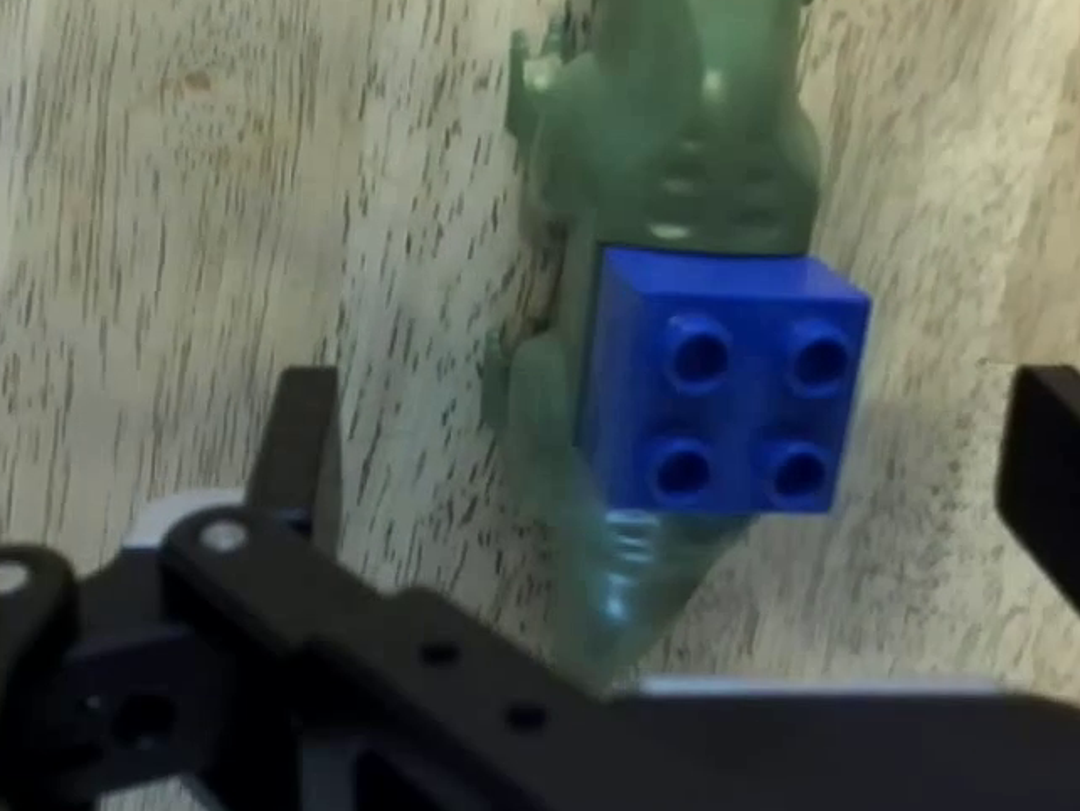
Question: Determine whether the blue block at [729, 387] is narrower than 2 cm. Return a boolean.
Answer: False

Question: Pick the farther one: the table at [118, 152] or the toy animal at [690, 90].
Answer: table

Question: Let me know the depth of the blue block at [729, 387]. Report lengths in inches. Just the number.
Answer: 6.5

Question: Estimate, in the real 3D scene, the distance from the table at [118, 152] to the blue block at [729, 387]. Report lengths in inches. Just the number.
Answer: 4.6

